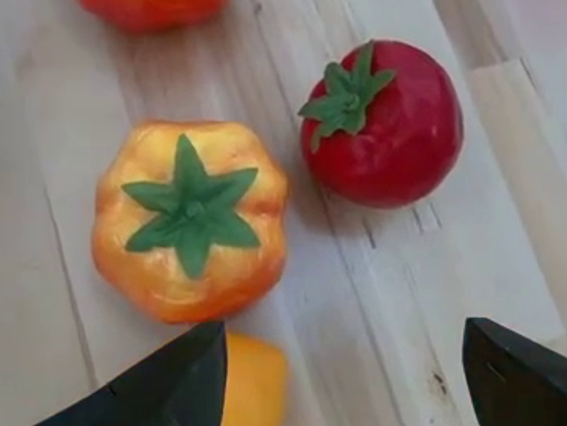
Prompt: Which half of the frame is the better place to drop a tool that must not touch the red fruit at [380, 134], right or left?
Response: Left.

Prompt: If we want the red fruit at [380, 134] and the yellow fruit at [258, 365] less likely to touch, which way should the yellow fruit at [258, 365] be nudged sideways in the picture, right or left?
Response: Left.

